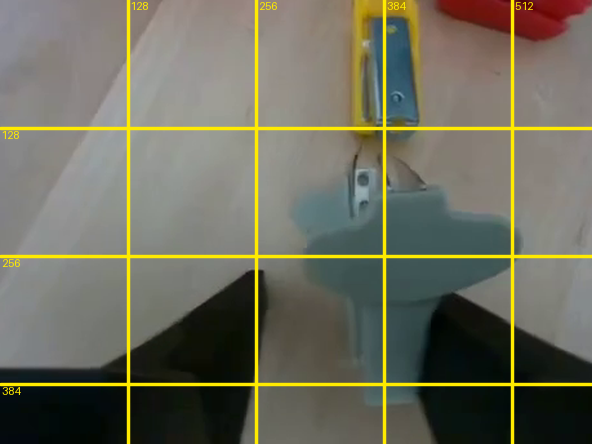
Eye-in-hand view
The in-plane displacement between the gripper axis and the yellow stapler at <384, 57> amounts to 14mm to the right and 57mm up.
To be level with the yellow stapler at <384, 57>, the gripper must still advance 18mm.
